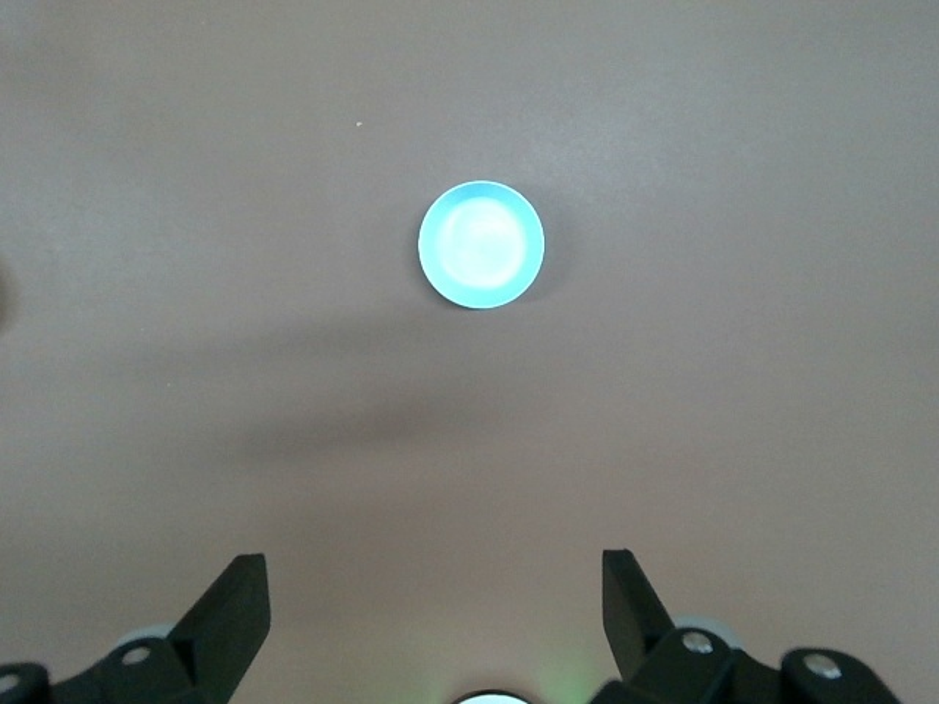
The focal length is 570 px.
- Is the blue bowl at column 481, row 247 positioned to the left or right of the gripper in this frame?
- right
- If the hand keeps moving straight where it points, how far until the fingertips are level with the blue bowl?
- around 433 mm
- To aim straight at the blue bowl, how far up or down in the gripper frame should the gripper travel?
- 120 mm up
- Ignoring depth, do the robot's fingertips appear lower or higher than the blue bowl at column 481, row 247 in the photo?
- lower
